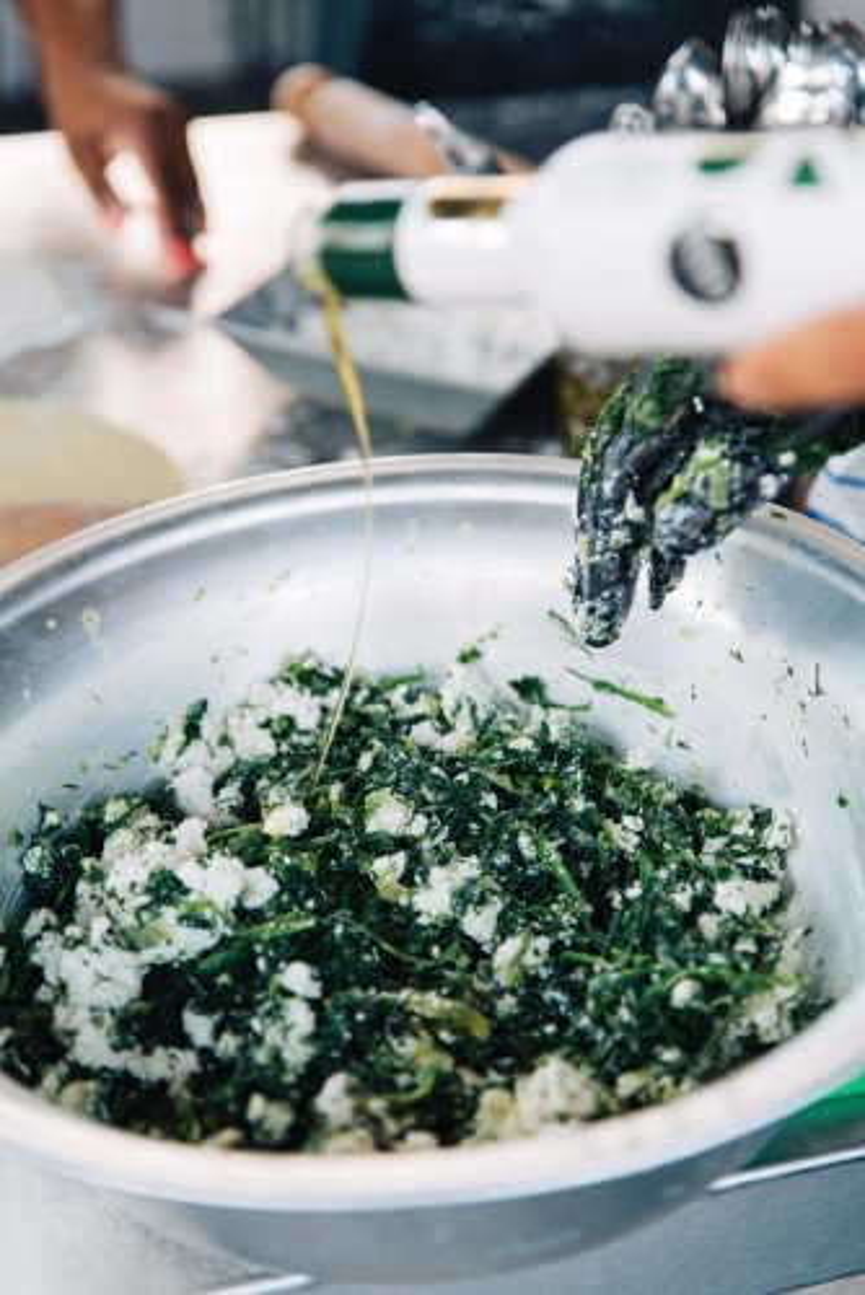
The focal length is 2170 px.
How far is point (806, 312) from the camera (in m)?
0.820
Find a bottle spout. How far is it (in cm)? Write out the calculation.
Pixel: (415, 239)
Edges: (293, 244), (511, 236)
Apparent size = √((511 - 293)² + (244 - 236)²) = 218 px
Real size ≈ 8.5 cm
Distance = focal length × real size / apparent size = 2170 × 8.5 / 218 = 84.6 cm
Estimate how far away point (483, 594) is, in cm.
110.4
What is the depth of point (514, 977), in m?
0.951
